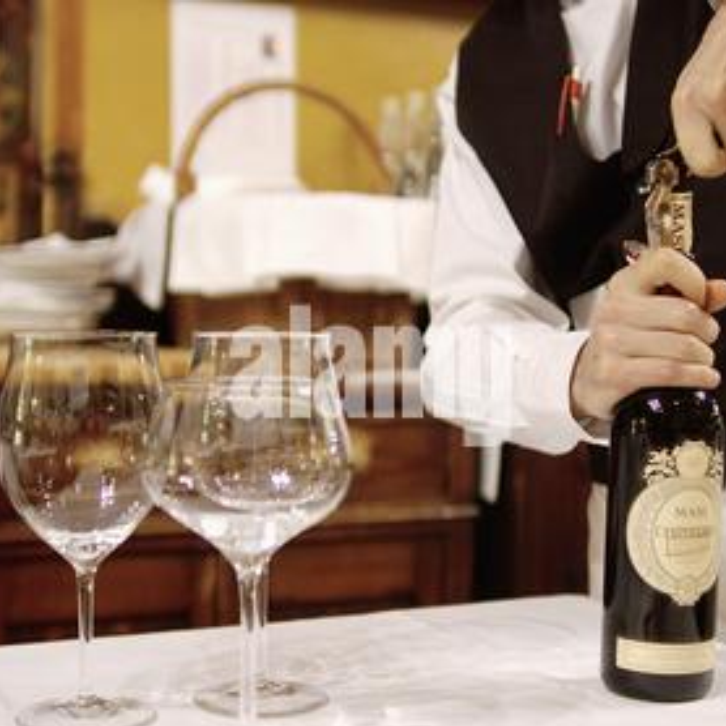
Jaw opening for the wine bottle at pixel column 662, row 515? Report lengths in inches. 3 inches
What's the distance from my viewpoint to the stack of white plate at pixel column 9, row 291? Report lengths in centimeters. 225 centimeters
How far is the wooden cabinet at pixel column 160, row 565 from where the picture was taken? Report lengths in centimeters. 222 centimeters
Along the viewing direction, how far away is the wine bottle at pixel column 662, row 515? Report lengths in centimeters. 126 centimeters
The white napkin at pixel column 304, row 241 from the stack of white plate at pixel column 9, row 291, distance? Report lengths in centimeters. 34 centimeters
